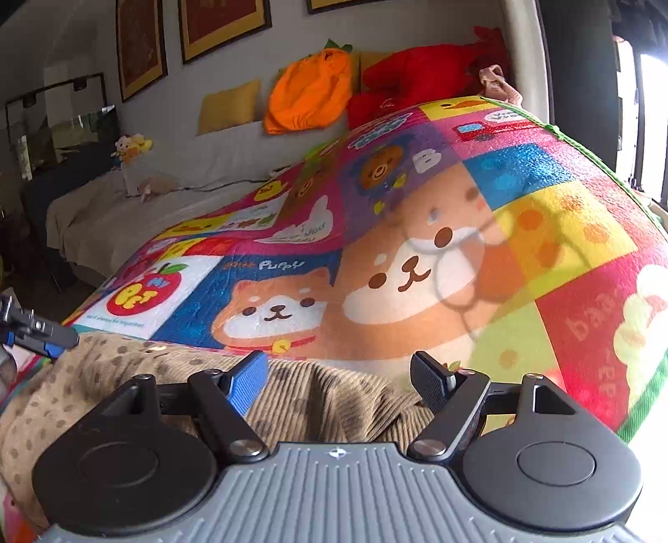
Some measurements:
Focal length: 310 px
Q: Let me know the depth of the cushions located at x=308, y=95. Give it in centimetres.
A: 104 cm
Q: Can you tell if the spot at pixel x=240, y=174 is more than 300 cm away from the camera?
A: no
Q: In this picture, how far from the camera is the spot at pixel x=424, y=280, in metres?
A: 0.28 m
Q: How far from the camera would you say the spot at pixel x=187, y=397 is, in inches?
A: 3 in
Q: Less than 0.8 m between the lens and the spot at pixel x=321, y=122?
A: no
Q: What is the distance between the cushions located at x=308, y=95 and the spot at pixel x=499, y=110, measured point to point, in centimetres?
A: 87 cm
